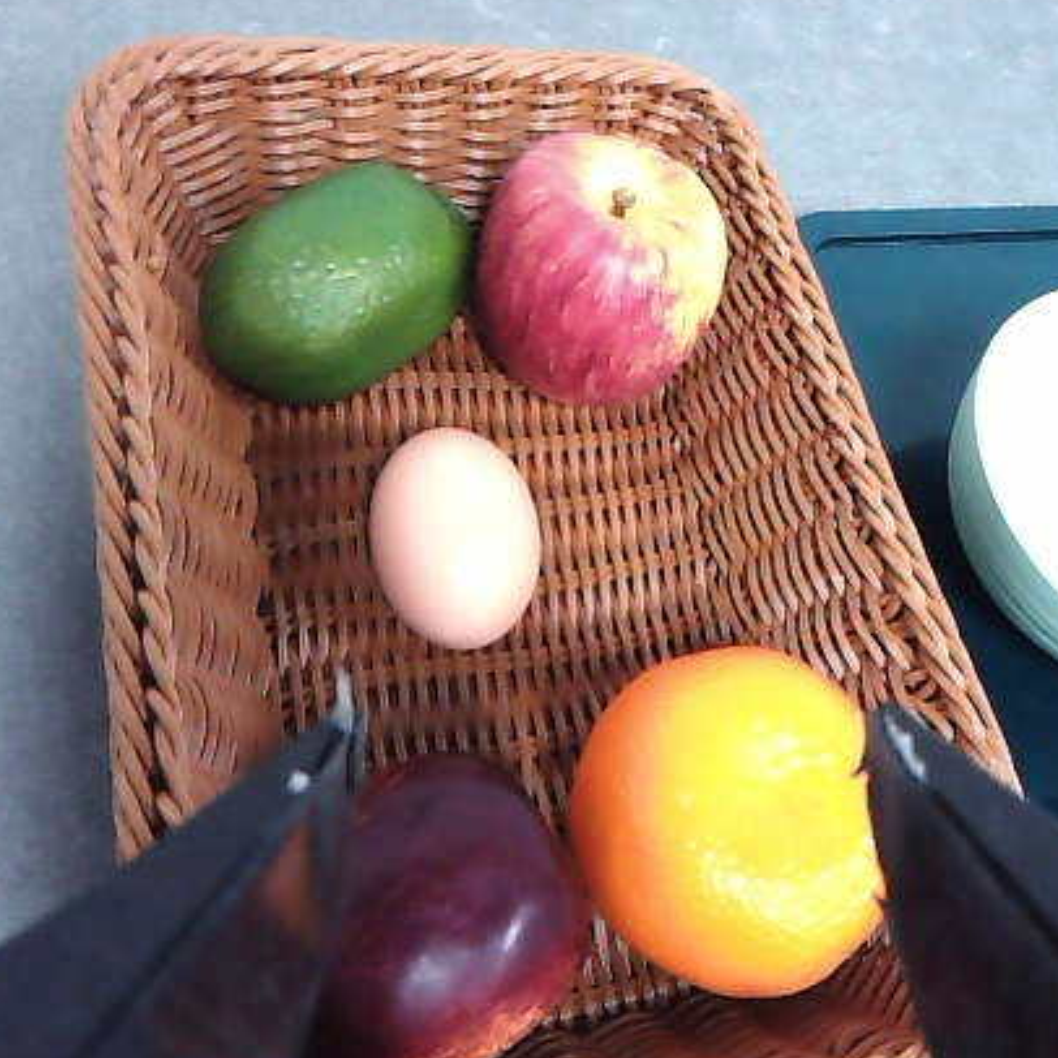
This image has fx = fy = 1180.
Which has the larger distance to the camera, the egg or the dark red fruit at column 449, row 915?
The egg.
8.2 centimeters of clearance, enough for the green fruit at column 337, row 280? True or false?
True.
How far from the camera would you say the green fruit at column 337, row 280 is?
30.6 centimeters.
